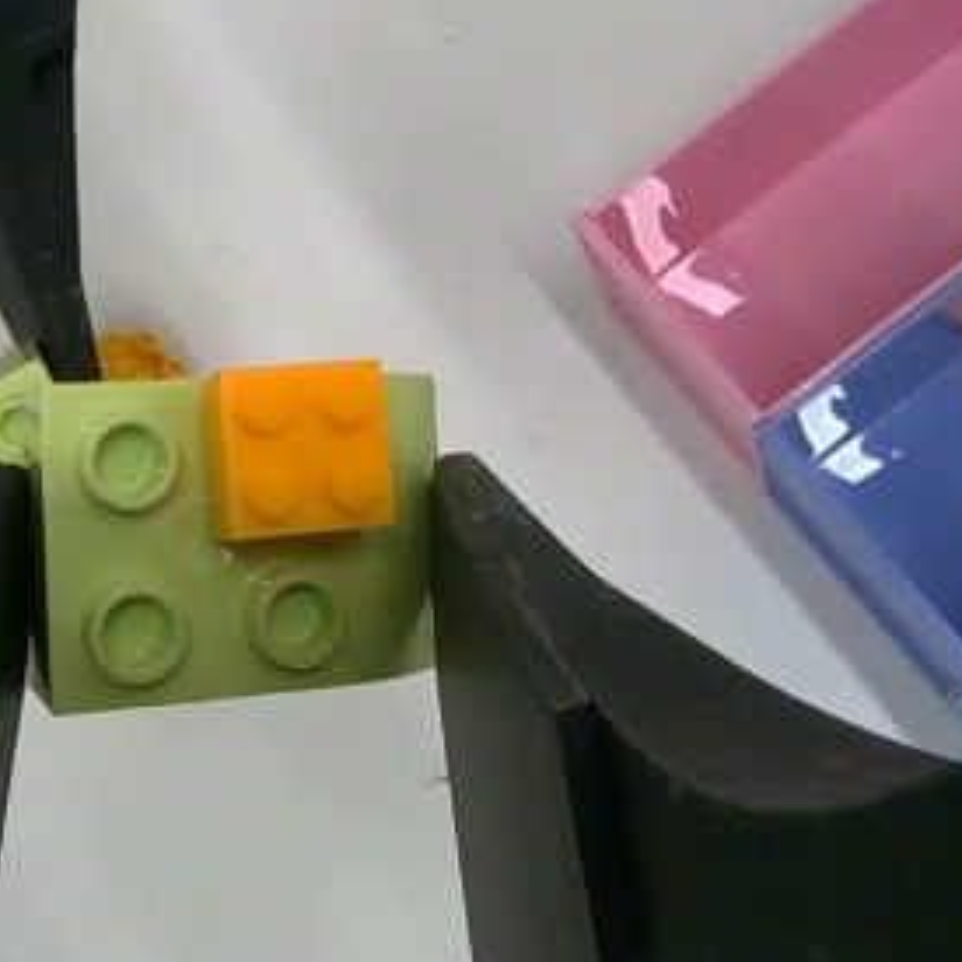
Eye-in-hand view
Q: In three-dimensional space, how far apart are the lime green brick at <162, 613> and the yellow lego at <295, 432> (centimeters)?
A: 2.2cm
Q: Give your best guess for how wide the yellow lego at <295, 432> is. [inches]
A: 0.7in
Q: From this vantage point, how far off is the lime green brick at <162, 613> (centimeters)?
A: 13.4cm
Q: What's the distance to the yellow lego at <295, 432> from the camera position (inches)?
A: 5.2in
